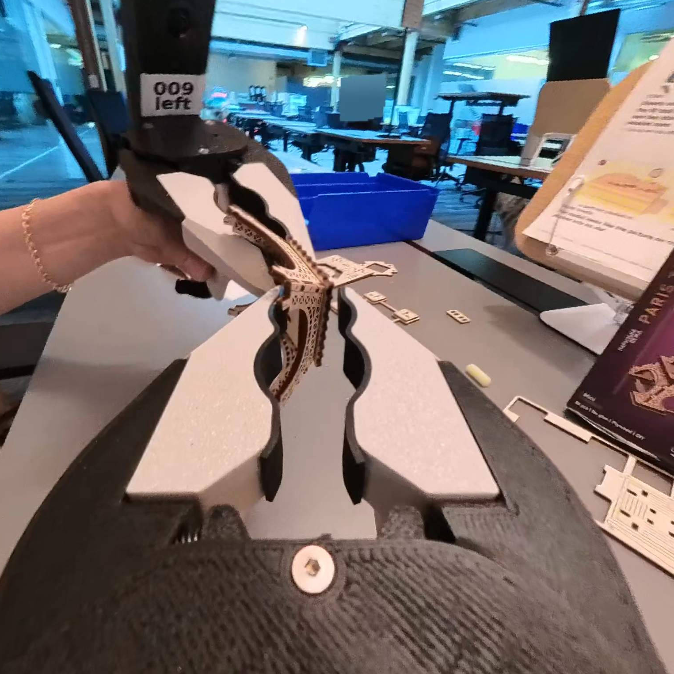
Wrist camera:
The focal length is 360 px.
Operator: closest to cam between the point at (326, 300) and the point at (264, 532)? Answer in a sentence.
Robot: That's the point at (326, 300).
Operator: How far into the scene is the point at (147, 238), counting from the camera? Tell me briefly.
Robot: Looks like 233 mm.
Operator: Tell me how far it is between the point at (264, 532) and the point at (413, 215). Tell me briefly.
Robot: 631 mm
Operator: how far is the point at (129, 451) from the point at (437, 128) in real life
Answer in a sentence.
Robot: My estimate is 4580 mm.
Operator: Which of the two, the point at (437, 128) or the point at (611, 30), is further from the camera? Answer in a sentence.
Robot: The farther one is the point at (437, 128).
Operator: How far do you reckon the point at (147, 238) is from the point at (326, 300)? Tell me briefly.
Robot: About 164 mm apart.
Operator: Which is farther out, the point at (129, 451) or the point at (413, 215)? Tell me briefly.
Robot: Probably the point at (413, 215).
